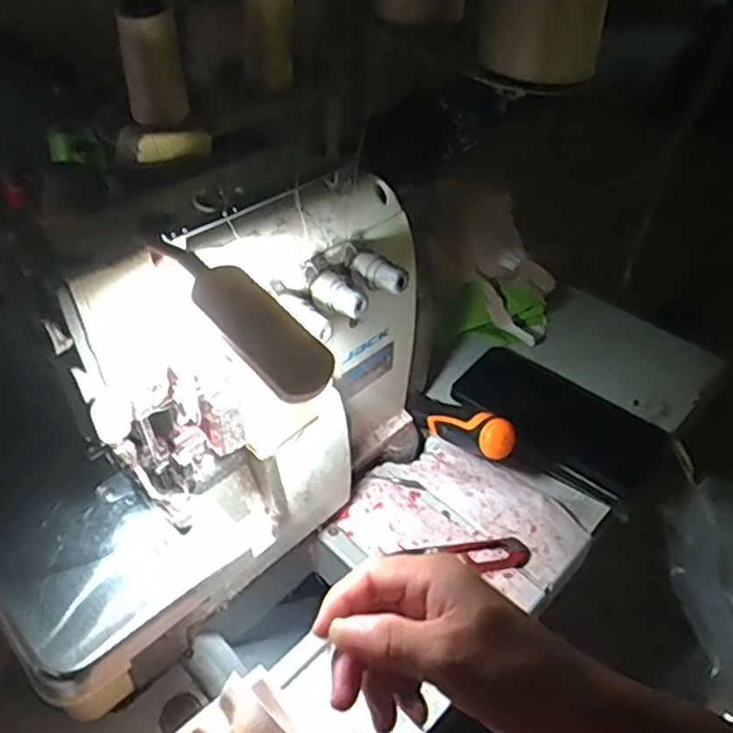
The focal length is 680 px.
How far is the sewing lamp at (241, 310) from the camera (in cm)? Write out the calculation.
Opposite edges: (159, 238), (318, 396)
True size: about 10.4 cm
Size in the image = sqrt((318 - 159)^2 + (396 - 238)^2) = 224 px
Distance = focal length * true size / size in the image = 680 * 10.4 / 224 = 31.6 cm
